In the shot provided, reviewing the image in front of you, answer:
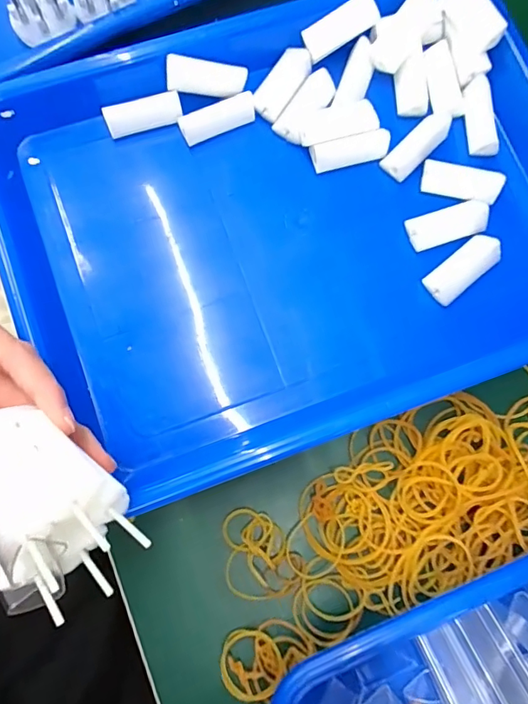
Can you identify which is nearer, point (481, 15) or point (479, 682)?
point (479, 682)

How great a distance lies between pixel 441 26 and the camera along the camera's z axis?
0.298 m

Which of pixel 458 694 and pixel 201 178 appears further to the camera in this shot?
pixel 201 178

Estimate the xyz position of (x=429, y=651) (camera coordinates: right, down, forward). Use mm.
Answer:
(87, 157, 247)

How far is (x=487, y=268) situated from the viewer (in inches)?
10.93

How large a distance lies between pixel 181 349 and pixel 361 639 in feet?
0.567

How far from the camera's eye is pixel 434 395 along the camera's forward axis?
24.6 centimetres

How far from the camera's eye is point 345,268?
11.08 inches

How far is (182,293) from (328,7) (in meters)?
0.197

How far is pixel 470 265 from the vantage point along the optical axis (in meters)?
0.273

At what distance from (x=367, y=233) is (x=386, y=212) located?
1.7cm

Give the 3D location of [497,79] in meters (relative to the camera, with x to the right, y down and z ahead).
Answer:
(0.149, -0.173, 0.299)

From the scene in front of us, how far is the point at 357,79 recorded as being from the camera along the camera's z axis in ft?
0.963

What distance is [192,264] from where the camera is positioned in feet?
0.907

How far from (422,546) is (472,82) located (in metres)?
0.280

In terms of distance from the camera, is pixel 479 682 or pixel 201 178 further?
pixel 201 178

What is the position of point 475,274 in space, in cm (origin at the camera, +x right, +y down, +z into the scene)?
(12.4, -4.5, 27.5)

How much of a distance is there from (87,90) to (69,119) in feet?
0.067

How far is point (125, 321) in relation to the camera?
26.9cm

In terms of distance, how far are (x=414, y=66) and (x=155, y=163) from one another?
171 millimetres

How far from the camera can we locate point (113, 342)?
0.871 ft
